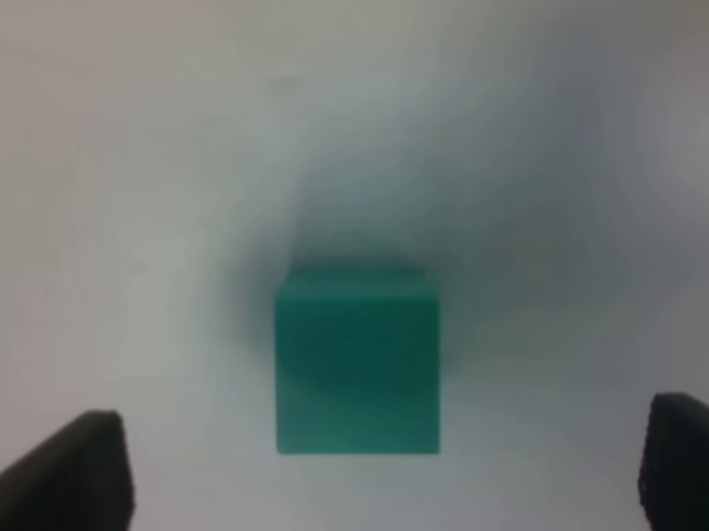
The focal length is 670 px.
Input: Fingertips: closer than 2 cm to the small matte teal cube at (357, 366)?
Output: no
